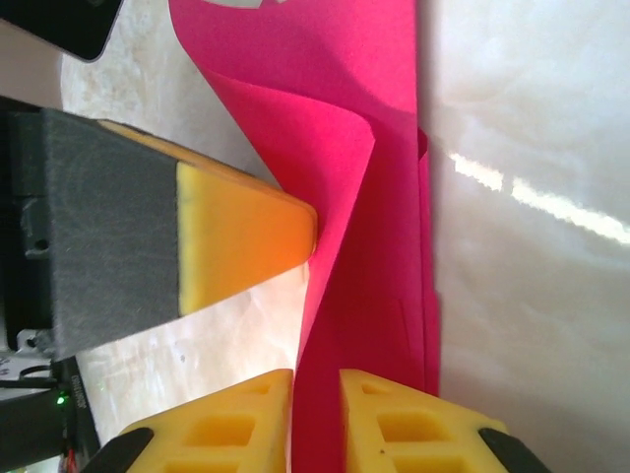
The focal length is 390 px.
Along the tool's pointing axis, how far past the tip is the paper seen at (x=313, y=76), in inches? 2.1 inches.
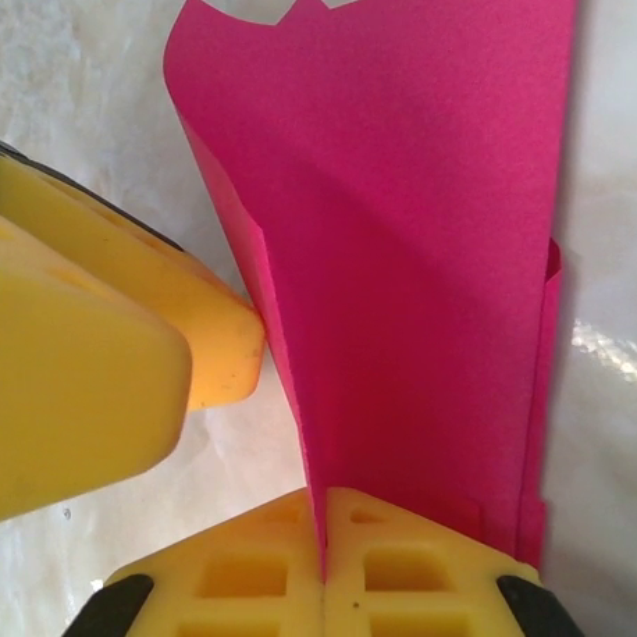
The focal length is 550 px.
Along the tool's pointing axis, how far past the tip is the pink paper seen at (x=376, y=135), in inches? 1.6 inches.
